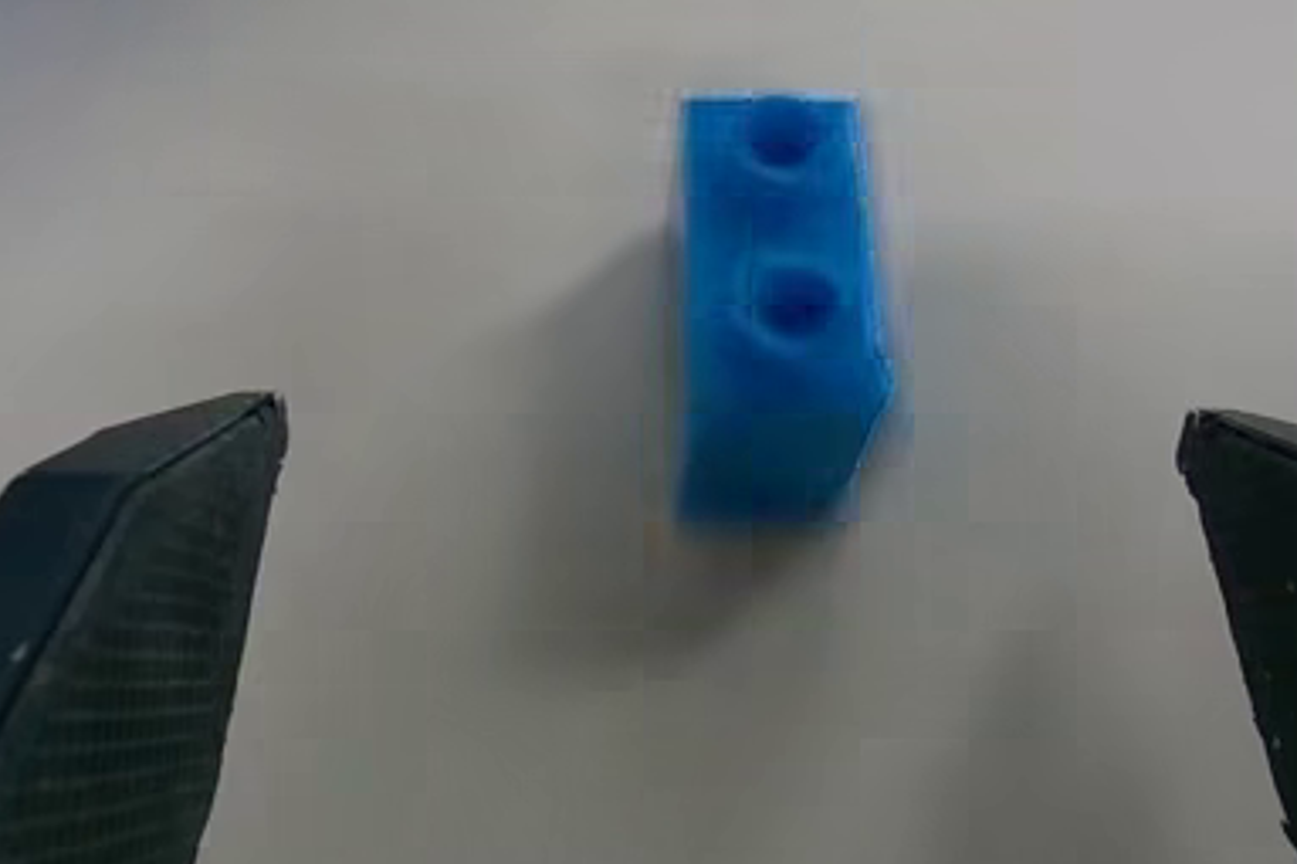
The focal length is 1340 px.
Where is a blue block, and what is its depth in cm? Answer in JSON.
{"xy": [783, 299], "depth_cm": 10.3}
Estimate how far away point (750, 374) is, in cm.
10.0
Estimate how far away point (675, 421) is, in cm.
12.2
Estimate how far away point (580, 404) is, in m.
0.123
